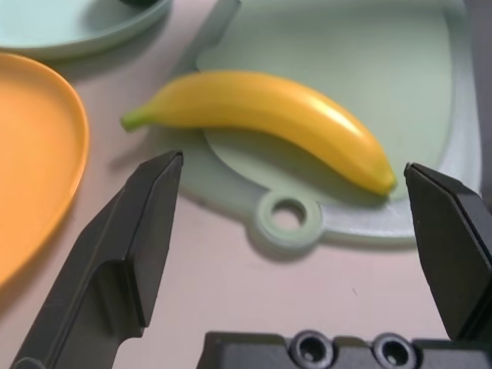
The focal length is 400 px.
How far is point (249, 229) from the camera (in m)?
0.207
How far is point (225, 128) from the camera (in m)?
0.243
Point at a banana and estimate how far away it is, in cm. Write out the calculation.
Position in the image: (272, 113)
Edges: (157, 91), (384, 151)
Size in the image = √((384 - 157)² + (151 - 91)²) = 235 px
Actual size ≈ 12.9 cm
Depth = focal length × actual size / size in the image = 400 × 12.9 / 235 = 22.0 cm
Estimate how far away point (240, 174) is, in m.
0.224
